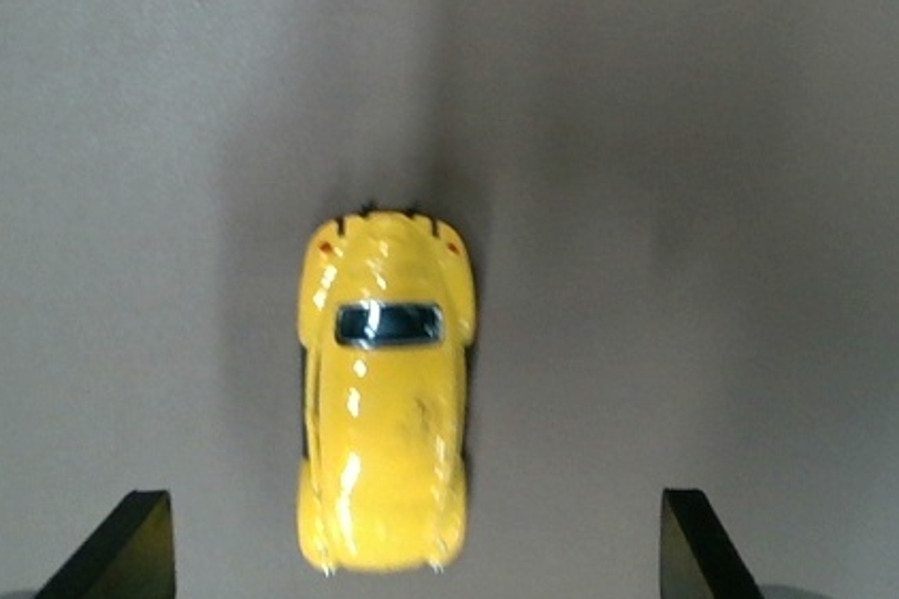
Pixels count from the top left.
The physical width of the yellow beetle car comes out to 41 mm.
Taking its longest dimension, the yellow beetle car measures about 92 mm.
